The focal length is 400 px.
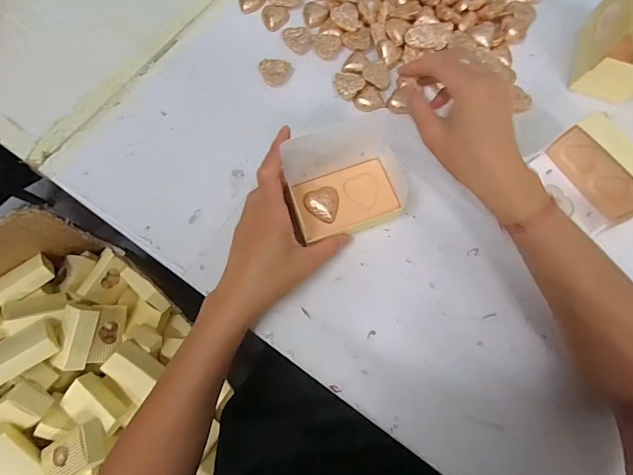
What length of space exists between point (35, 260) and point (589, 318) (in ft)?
2.98

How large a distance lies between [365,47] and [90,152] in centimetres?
32.2

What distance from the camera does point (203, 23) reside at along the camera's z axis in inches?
18.12

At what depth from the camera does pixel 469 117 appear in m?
0.30

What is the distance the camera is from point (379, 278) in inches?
15.21

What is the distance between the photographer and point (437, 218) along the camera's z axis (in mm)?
404

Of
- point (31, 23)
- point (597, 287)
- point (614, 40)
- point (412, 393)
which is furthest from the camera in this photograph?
point (31, 23)

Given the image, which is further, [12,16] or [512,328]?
[12,16]

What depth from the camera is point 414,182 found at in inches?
16.33

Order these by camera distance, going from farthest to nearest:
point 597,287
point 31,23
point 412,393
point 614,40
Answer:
point 31,23, point 614,40, point 412,393, point 597,287

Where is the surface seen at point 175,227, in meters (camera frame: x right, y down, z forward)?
(-0.138, -0.010, 0.394)

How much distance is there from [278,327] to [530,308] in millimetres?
236

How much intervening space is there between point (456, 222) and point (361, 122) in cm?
14.3

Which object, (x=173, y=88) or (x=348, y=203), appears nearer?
(x=348, y=203)

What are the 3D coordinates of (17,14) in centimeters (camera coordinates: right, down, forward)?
(-34.6, -25.8, 44.9)

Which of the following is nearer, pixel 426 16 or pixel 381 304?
pixel 381 304

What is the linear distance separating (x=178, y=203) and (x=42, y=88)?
20.6 cm

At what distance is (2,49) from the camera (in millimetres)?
434

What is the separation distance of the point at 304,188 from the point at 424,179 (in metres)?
0.13

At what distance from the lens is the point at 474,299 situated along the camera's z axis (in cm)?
38.4

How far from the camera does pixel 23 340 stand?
703 millimetres

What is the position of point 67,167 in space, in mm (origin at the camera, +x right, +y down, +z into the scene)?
(-254, -73, 408)

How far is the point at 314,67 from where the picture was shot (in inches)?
17.59
